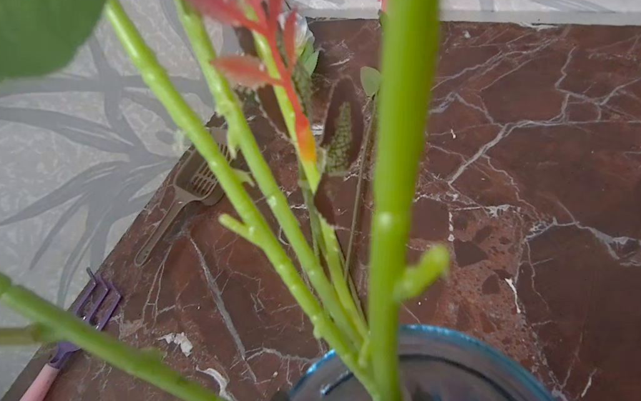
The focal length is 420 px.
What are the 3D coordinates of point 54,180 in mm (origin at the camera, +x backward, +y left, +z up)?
(-609, 367, 28)

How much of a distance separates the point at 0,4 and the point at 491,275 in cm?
35.3

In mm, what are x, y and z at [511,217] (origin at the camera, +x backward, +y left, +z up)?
(-361, -168, -13)

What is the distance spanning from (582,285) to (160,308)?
17.30 inches

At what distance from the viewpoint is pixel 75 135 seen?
611 mm

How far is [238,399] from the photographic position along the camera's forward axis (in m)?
0.409

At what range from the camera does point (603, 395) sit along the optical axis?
10.84 inches

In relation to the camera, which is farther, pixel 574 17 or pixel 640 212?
pixel 574 17

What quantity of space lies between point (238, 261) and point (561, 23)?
437 mm

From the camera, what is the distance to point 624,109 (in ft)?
1.171

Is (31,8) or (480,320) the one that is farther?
(480,320)

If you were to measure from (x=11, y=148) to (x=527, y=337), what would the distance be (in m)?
0.626

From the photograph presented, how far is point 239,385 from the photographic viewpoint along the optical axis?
16.35 inches

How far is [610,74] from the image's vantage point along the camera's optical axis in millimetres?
379

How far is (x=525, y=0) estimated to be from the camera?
18.98 inches

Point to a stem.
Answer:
(402, 117)

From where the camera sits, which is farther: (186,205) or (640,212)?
(186,205)

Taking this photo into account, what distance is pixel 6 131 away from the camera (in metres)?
0.556
